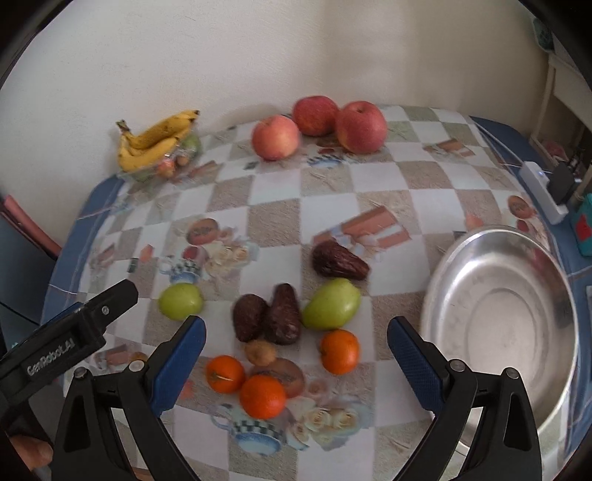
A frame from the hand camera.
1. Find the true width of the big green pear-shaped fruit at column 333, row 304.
4.9 cm
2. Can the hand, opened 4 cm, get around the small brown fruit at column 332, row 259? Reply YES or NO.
YES
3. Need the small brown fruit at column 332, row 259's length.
5.2 cm
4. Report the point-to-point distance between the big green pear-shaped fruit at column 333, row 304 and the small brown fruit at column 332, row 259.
4.3 cm
